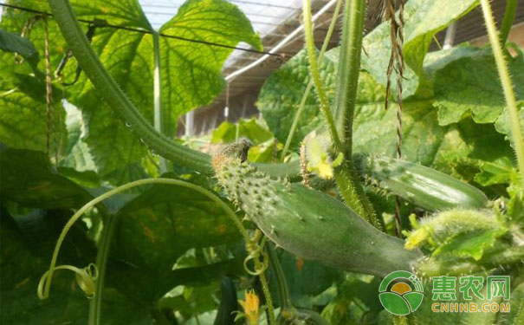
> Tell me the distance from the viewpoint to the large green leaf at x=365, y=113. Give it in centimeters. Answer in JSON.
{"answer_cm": 63}
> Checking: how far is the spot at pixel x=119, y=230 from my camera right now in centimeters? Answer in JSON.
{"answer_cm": 59}
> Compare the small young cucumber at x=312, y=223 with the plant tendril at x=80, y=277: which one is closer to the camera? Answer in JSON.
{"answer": "small young cucumber"}
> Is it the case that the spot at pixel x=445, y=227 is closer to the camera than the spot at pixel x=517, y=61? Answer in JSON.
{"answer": true}
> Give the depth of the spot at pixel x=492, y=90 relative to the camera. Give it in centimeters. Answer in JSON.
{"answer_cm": 56}
